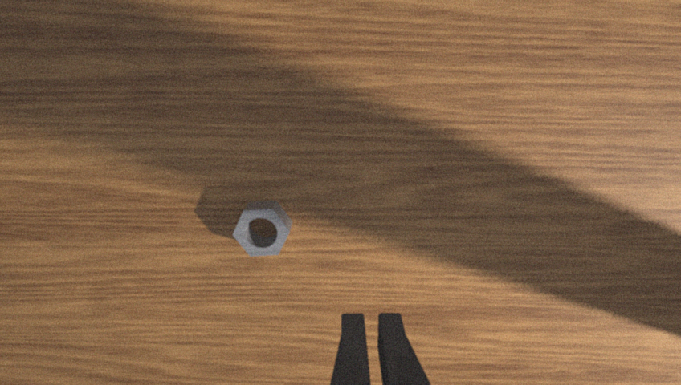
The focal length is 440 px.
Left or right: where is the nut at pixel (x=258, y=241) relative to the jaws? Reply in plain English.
From the hand's current position, the nut at pixel (x=258, y=241) is to the left.
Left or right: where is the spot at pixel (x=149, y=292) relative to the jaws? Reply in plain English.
From the hand's current position, the spot at pixel (x=149, y=292) is to the left.
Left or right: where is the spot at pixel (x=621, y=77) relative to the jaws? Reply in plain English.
From the hand's current position, the spot at pixel (x=621, y=77) is to the right.
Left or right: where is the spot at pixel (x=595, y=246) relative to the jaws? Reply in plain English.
From the hand's current position, the spot at pixel (x=595, y=246) is to the right.
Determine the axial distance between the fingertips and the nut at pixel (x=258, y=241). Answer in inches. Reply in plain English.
The gripper's remaining advance to be level with the nut at pixel (x=258, y=241) is 3.7 in.
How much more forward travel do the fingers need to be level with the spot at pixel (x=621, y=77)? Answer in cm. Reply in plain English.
Along where the gripper points, the separation between its tips and the spot at pixel (x=621, y=77) is 10.1 cm.
